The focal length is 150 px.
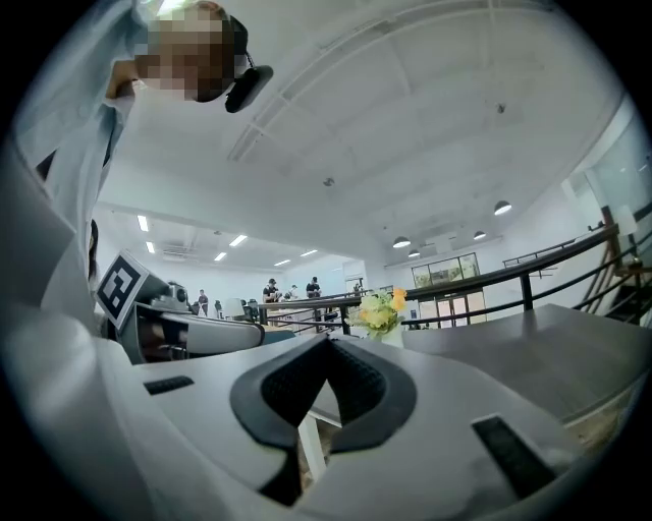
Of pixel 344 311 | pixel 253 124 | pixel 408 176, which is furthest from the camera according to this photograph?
pixel 408 176

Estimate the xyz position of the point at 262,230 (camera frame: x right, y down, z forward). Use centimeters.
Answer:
(-114.2, -44.7, 252.2)

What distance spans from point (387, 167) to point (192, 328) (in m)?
3.69

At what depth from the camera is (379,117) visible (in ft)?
6.03

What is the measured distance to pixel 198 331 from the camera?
93 millimetres

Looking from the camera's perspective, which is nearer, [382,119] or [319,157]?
[382,119]

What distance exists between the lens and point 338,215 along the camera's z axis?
411.5 centimetres

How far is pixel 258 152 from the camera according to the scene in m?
2.15

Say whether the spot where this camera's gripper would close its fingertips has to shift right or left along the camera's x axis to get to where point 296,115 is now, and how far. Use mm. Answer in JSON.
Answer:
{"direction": "left", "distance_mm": 434}

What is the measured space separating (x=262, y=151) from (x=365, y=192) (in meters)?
2.52

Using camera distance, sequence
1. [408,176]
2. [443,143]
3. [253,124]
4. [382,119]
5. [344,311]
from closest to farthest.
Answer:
[344,311] → [253,124] → [382,119] → [443,143] → [408,176]

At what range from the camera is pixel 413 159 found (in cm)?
265.5

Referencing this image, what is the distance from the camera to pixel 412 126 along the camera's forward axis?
6.424ft

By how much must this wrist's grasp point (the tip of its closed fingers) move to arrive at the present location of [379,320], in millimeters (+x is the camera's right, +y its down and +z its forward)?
(152, 129, 301)

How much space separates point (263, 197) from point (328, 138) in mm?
1506

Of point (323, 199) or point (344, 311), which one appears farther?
point (323, 199)

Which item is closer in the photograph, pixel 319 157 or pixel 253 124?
pixel 253 124

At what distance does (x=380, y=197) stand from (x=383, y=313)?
4.02 m

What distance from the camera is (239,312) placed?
48.70 inches

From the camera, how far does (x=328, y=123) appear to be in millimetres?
1920

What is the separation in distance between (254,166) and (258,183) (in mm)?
334

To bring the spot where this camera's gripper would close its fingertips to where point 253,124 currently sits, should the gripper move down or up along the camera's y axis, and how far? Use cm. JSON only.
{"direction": "up", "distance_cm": 175.5}

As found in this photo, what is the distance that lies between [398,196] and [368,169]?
1374mm

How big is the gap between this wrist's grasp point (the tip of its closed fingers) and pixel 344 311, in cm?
127.5

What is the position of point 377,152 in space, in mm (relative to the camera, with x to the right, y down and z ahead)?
(930, -1980, 2523)

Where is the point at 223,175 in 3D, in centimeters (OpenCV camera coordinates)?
(-162.7, -125.6, 195.8)

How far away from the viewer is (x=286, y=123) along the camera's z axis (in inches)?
70.07
